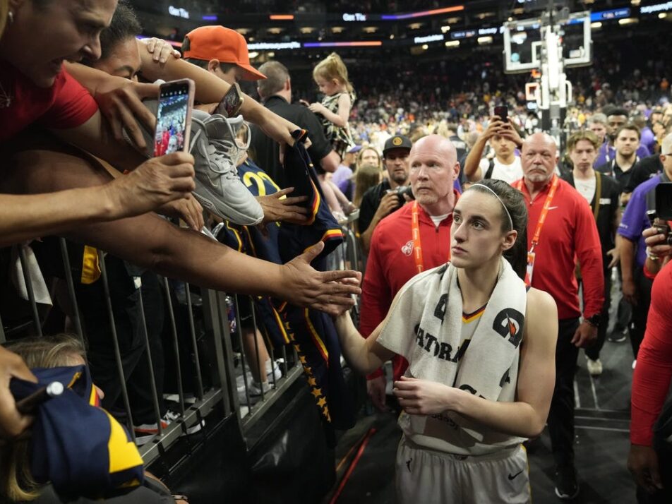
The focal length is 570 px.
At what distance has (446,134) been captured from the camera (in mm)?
8603

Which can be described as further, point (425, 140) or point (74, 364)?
point (425, 140)

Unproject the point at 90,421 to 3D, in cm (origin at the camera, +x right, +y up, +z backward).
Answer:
(-44, -30, -103)

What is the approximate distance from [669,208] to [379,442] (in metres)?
2.72

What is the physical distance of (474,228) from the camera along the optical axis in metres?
2.20

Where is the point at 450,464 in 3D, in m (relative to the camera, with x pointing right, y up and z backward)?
(0.45, -0.83, -2.24)

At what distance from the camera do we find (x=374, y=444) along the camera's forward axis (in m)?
4.22

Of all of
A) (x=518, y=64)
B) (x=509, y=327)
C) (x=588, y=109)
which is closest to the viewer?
(x=509, y=327)

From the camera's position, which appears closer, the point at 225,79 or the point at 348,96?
the point at 225,79

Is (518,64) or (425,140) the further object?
(518,64)

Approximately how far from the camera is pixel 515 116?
63.7ft

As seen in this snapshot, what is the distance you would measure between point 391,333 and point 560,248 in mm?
1874

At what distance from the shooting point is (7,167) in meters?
1.46

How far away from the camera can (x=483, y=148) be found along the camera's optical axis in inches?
176

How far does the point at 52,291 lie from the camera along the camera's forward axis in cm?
222

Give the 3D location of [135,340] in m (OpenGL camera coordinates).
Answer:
(-0.82, -0.36, -2.34)

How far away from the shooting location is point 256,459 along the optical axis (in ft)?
9.37

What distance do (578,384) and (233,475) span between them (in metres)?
3.54

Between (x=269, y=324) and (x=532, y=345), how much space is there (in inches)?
44.6

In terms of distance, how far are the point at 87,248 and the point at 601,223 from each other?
4421 millimetres

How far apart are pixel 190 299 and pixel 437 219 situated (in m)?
1.46

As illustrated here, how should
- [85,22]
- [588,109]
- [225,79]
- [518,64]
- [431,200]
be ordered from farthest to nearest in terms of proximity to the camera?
[588,109] > [518,64] > [431,200] > [225,79] > [85,22]

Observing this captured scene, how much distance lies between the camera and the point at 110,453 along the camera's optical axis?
1.02m
